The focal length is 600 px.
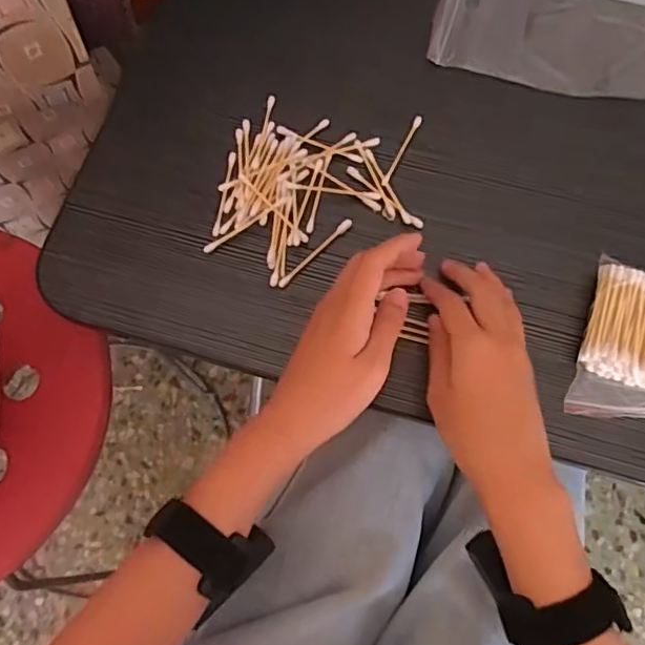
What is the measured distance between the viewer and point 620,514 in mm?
831

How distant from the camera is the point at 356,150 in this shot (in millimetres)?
451

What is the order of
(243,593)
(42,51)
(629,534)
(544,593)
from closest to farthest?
(544,593) → (243,593) → (42,51) → (629,534)

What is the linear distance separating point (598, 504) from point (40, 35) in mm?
873

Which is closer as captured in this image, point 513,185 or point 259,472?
point 259,472

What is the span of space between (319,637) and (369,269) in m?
0.241

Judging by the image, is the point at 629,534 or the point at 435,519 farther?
the point at 629,534

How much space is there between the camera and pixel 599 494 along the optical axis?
84.2cm

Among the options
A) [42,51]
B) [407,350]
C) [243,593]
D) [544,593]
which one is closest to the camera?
[544,593]

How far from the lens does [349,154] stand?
0.451 metres

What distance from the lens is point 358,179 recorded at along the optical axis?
17.45 inches

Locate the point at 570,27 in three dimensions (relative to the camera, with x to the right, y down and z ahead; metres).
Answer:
(0.202, -0.239, 0.487)

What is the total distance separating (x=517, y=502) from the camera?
0.317 metres

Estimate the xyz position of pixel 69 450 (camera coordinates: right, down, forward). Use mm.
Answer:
(-188, 96, 449)

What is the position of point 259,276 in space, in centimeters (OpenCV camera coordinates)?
(-4.5, -3.3, 43.1)

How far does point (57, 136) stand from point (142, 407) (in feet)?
1.320

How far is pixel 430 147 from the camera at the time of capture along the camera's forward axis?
461mm

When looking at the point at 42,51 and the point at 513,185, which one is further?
the point at 42,51

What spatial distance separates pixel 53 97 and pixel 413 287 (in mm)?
428

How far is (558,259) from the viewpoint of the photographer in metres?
0.436

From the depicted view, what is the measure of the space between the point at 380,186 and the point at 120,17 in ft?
1.085

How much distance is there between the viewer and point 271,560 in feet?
1.288

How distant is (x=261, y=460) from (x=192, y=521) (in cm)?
4.8
